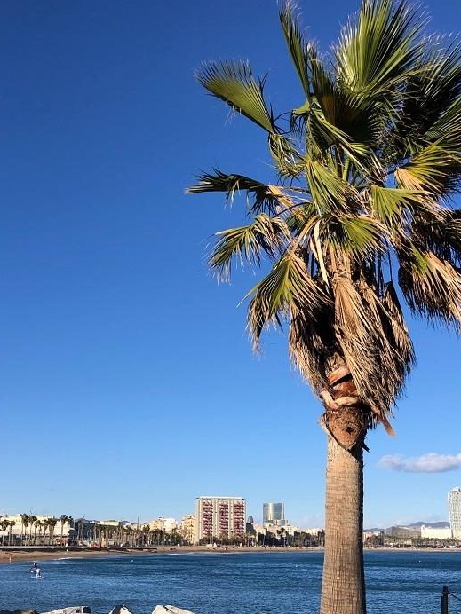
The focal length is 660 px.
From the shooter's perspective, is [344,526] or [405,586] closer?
[344,526]

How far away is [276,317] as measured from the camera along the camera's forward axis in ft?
25.4

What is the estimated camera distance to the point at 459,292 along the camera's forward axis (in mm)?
7114

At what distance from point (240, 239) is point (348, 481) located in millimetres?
3133

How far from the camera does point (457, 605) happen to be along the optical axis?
117 feet

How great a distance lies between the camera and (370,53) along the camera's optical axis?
7.28 metres

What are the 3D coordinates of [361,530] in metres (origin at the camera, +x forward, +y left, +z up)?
(6.97, -1.40, -2.39)

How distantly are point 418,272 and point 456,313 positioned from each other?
608mm

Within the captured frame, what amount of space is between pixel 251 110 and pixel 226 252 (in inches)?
68.0

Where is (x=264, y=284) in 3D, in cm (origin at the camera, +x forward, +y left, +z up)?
(764, -39, 26)

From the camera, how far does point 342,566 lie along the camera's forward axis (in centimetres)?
684

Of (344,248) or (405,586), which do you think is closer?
(344,248)

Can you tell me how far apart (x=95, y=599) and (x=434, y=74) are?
119ft

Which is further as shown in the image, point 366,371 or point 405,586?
point 405,586

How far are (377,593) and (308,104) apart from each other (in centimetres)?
4481

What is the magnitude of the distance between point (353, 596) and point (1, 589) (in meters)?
41.2

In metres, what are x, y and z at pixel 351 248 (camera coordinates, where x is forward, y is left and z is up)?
(7.31, -1.32, 0.63)

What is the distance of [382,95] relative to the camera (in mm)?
7461

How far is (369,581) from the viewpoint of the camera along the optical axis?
63.1 meters

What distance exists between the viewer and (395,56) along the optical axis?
732 cm

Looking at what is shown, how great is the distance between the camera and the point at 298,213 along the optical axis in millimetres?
8015
